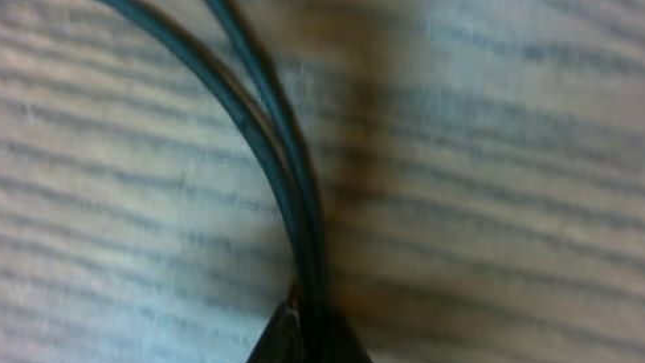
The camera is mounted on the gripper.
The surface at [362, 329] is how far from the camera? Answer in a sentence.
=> The camera sees the surface at [362, 329] at a depth of 9.9 cm.
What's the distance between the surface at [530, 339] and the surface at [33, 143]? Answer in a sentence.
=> A straight line from the surface at [530, 339] to the surface at [33, 143] would be 11.8 cm long.
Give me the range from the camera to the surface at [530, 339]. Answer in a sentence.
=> The distance from the camera to the surface at [530, 339] is 9.8 cm.
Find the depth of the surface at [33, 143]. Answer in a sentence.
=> From the viewpoint of this photo, the surface at [33, 143] is 9.1 cm away.
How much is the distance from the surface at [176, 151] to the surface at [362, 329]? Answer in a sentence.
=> The actual distance between the surface at [176, 151] and the surface at [362, 329] is close to 5.7 cm.
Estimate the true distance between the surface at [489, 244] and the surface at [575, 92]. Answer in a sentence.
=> From the surface at [489, 244] to the surface at [575, 92] it is 3.5 cm.
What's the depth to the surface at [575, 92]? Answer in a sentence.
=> As far as I can tell, the surface at [575, 92] is 8.5 cm from the camera.
